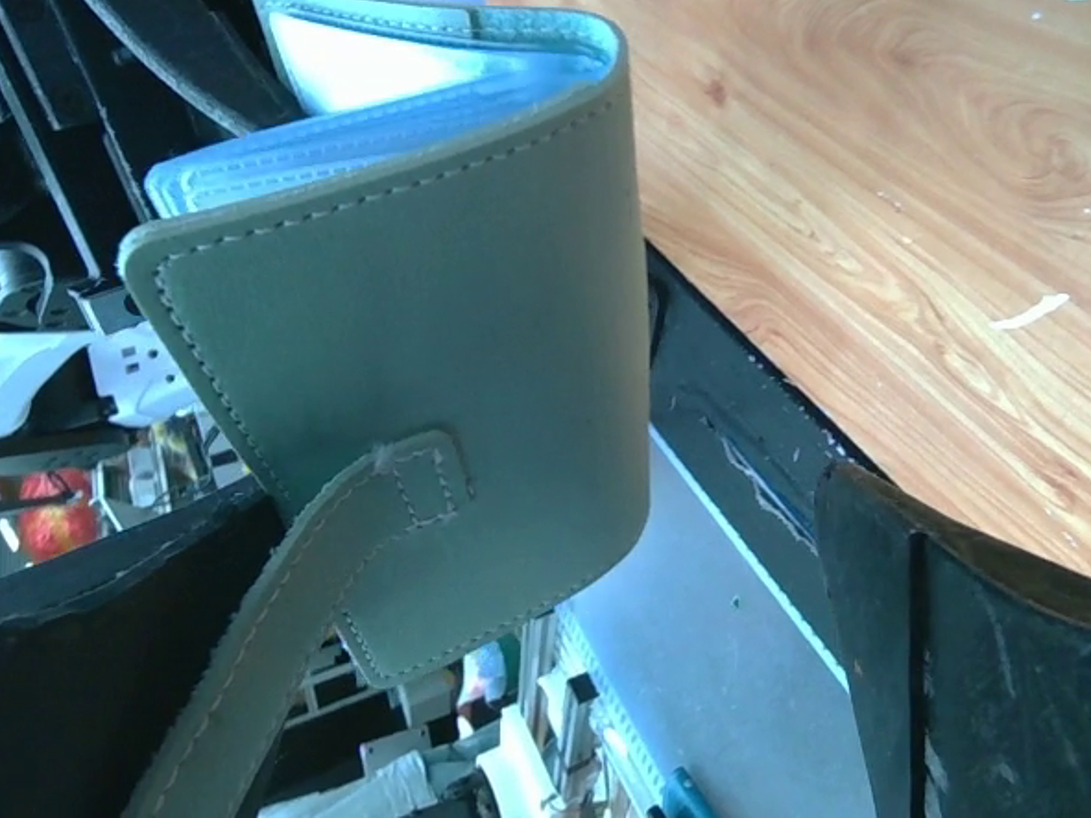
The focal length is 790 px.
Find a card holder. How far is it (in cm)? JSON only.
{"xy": [388, 274], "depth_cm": 9.5}
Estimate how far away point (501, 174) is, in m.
0.09
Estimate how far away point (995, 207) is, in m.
0.29
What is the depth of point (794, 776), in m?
0.51
